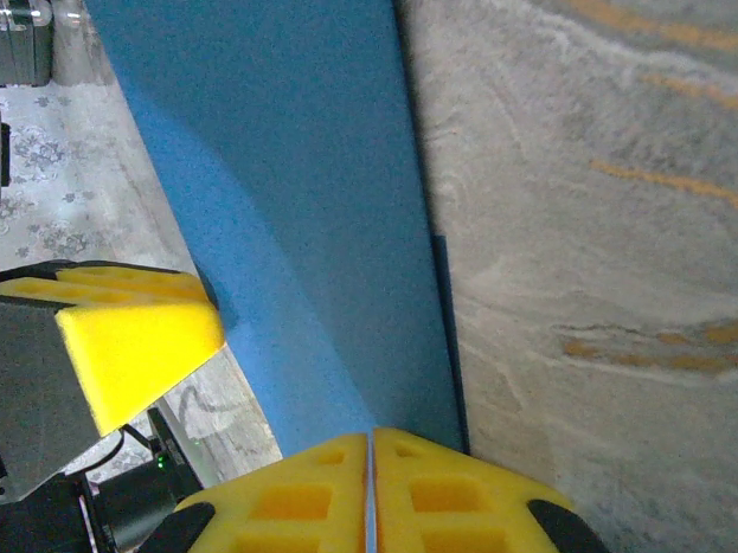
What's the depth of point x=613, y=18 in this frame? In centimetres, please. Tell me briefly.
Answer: From the viewpoint of this photo, point x=613, y=18 is 4.4 centimetres away.
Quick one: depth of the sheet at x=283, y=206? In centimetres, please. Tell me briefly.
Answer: The sheet at x=283, y=206 is at a depth of 9.7 centimetres.
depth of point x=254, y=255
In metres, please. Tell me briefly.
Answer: Point x=254, y=255 is at a depth of 0.116 metres.
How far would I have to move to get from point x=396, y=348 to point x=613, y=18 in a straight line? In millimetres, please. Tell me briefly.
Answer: The distance from point x=396, y=348 to point x=613, y=18 is 57 millimetres.
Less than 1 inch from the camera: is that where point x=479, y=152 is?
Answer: nope
